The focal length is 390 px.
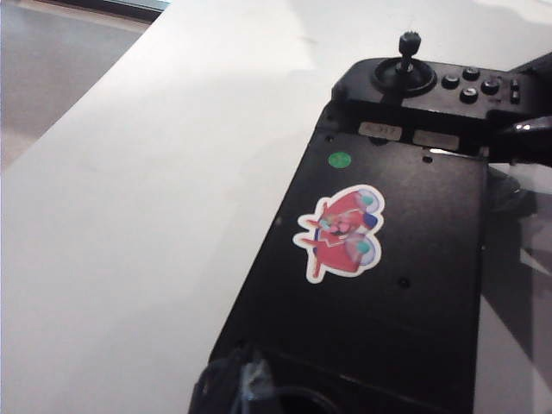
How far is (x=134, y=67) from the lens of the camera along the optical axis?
25.5cm

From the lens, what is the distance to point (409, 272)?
0.14 meters

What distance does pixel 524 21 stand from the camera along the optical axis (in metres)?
0.34

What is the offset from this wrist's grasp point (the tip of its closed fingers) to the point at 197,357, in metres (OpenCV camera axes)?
(-0.023, 0.019, 0.054)

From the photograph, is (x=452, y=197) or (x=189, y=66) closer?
(x=452, y=197)

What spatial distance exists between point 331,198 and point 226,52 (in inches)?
6.44

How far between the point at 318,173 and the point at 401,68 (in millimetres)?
73

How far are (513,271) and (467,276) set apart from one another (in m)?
0.06

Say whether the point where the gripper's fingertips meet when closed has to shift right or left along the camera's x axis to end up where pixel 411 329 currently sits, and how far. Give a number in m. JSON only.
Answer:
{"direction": "right", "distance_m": 0.051}

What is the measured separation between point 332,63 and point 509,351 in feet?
0.68

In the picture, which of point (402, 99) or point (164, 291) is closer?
point (164, 291)

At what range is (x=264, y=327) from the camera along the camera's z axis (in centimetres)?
12.7

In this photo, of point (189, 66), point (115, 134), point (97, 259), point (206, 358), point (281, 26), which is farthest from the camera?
point (281, 26)

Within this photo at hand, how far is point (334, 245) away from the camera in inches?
5.86

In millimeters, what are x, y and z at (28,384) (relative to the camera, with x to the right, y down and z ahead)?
(-90, 62, 138)

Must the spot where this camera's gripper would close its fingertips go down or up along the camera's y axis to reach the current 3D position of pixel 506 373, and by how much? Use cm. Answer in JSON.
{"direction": "down", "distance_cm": 2.7}

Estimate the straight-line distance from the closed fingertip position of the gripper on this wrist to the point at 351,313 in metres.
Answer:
0.05

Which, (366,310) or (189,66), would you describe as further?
(189,66)

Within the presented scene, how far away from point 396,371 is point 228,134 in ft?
0.50

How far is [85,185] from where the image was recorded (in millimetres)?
194

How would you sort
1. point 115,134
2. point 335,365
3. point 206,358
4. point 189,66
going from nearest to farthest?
point 335,365
point 206,358
point 115,134
point 189,66

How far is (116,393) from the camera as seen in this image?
139 millimetres

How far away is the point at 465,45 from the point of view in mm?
302

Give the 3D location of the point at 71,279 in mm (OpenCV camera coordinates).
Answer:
(-88, 30, 164)

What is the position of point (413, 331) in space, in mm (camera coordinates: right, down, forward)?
(42, 40, 128)

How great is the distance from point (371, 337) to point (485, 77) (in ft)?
0.48

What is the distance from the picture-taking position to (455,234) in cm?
15.4
